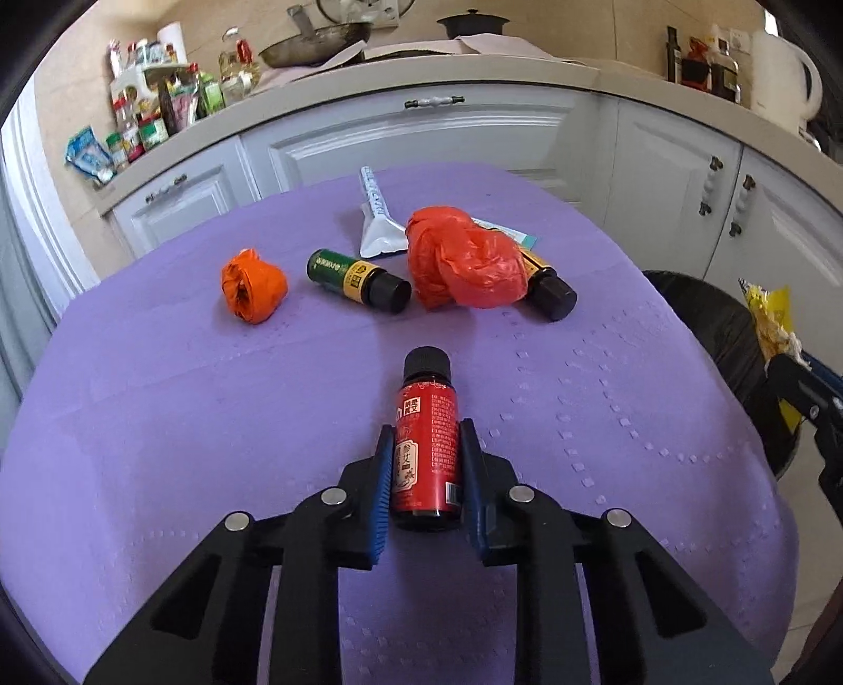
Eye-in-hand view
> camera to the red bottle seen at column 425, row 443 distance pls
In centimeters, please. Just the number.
10.1
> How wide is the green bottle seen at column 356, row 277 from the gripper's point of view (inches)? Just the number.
0.9
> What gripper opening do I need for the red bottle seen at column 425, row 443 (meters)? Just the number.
0.022
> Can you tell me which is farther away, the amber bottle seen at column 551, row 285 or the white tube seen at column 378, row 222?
white tube
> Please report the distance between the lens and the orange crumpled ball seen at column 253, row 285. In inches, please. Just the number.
6.5
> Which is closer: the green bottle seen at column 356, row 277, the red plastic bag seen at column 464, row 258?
red plastic bag
